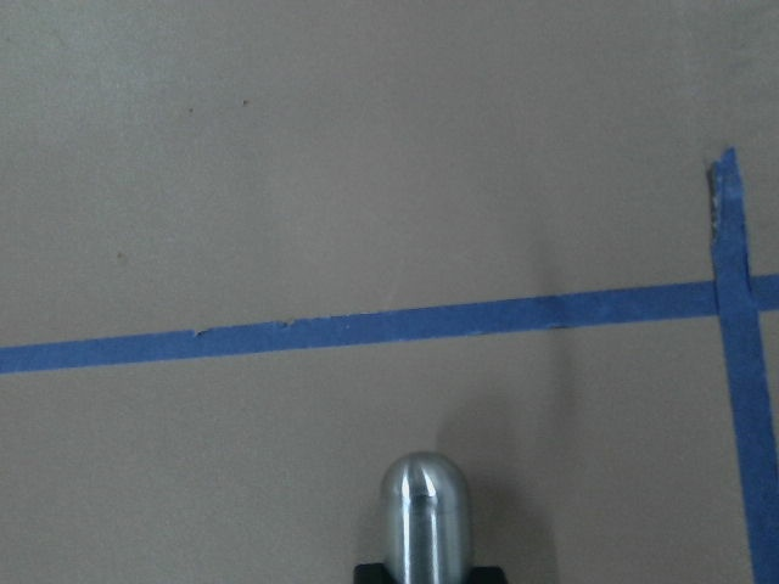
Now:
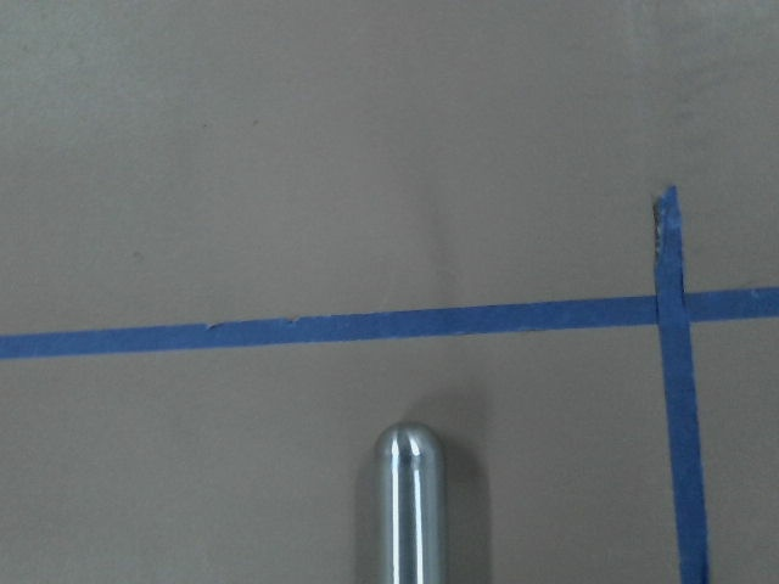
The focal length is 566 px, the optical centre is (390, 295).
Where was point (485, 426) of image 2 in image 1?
[510, 442]
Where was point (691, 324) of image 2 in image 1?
[761, 313]
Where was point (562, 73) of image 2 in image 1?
[590, 24]
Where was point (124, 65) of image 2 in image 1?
[107, 51]
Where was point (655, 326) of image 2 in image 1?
[715, 318]
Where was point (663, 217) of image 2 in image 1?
[721, 185]
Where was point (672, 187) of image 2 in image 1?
[730, 150]
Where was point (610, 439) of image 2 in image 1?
[664, 457]
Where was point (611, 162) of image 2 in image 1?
[653, 124]
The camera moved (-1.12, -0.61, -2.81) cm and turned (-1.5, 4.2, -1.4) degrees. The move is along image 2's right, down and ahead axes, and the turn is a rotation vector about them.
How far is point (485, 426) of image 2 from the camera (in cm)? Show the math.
Same point in image 1: (510, 442)
Lens distortion: small
Corrected for the turn = (510, 442) rotated by (1.5, -4.2, 1.4) degrees = (463, 427)
Disparity in x = 463 - 485 = -22 px
Pixels from centre = 463 - 390 = 73 px
Depth = (focal length * move right - pixels from centre * move ahead) / disparity = (566 * (-1.12) - 73 * (-2.81)) / (-22) = (-633.92 - (-205.13)) / (-22) = -428.79 / (-22) = 19.5 cm
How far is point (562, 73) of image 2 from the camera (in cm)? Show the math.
Same point in image 1: (590, 24)
Lens distortion: small
Corrected for the turn = (590, 24) rotated by (1.5, -4.2, 1.4) degrees = (553, 17)
Disparity in y = 17 - 73 = -56 px
Pixels from centre = 17 - 295 = -278 px
Depth = (focal length * move down - pixels from centre * move ahead) / disparity = (566 * (-0.61) - (-278) * (-2.81)) / (-56) = (-345.26 - 781.18) / (-56) = -1126.44 / (-56) = 20.1 cm
